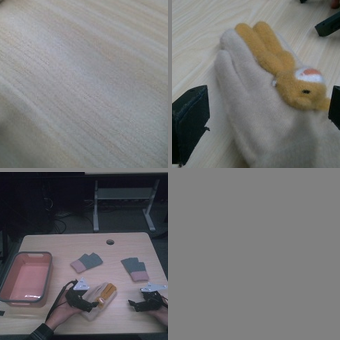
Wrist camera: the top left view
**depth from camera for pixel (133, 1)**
about 5.3 in

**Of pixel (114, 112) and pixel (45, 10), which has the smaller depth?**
pixel (114, 112)

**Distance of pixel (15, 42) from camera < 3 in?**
no

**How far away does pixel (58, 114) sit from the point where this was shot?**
about 4.1 in

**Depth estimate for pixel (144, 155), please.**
about 3.8 in

